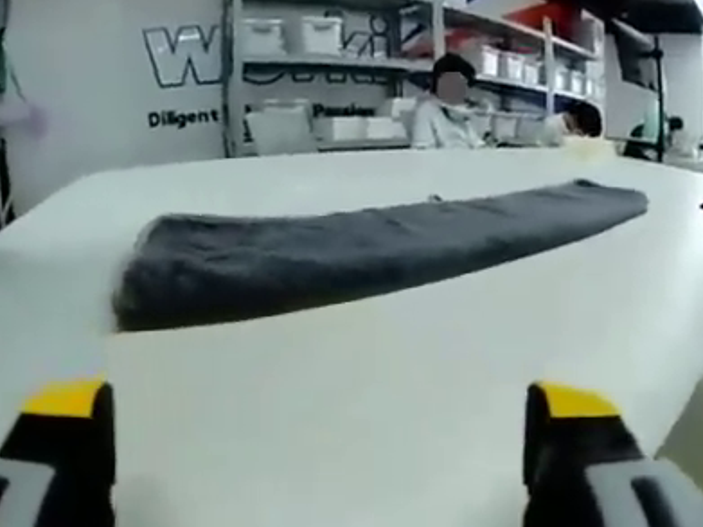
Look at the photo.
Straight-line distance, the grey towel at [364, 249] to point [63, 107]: 2795 millimetres.
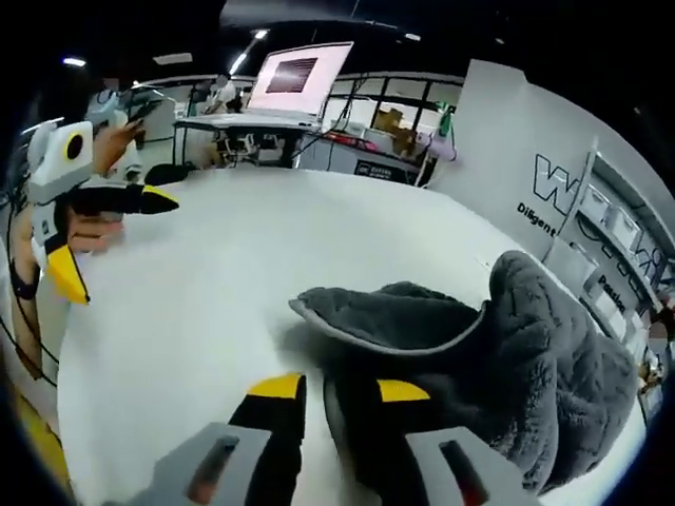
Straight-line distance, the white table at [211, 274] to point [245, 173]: 358 millimetres.
